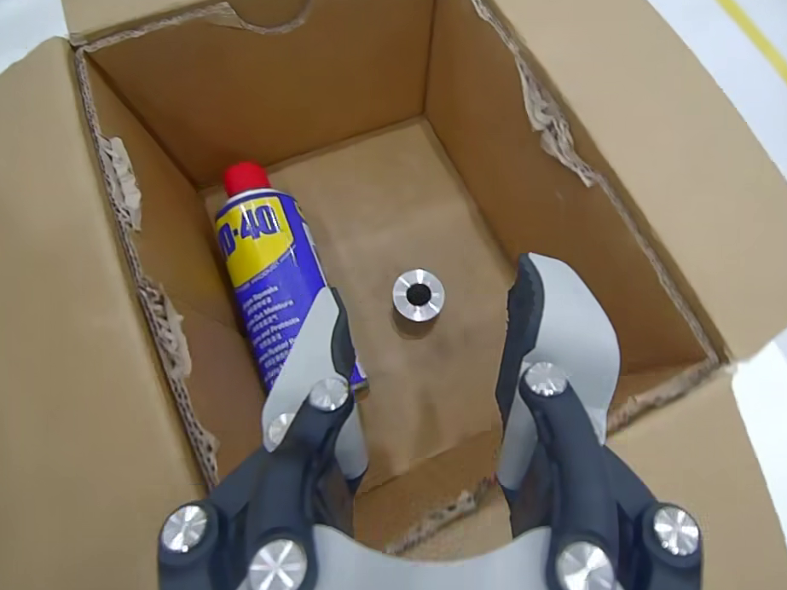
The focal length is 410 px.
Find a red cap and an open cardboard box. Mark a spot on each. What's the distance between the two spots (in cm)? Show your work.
Red cap: at (245, 178), depth ≈ 30.3 cm
Open cardboard box: at (618, 81), depth ≈ 23.7 cm
Gap across the image ≈ 25.6 cm
Depth gap = 30.3 - 23.7 = 6.6 cm
Total distance = sqrt(gap across the image^2 + depth gap^2) = sqrt(25.6^2 + 6.6^2) = 26.4 cm
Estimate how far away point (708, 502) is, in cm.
18.3
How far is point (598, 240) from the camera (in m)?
0.239
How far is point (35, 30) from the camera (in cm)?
37.8
